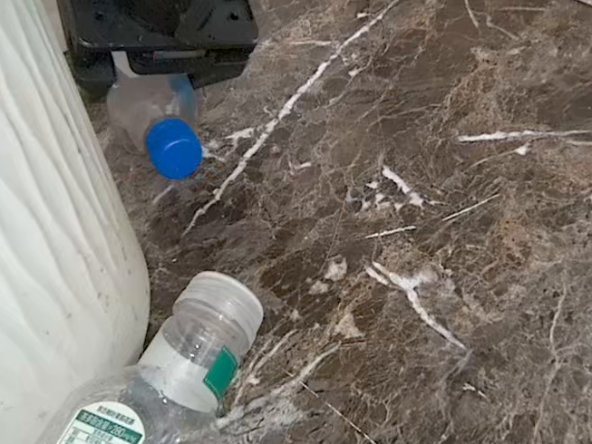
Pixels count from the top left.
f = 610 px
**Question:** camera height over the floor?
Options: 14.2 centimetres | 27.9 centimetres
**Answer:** 27.9 centimetres

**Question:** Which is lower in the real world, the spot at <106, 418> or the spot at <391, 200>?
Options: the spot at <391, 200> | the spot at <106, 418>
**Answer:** the spot at <391, 200>

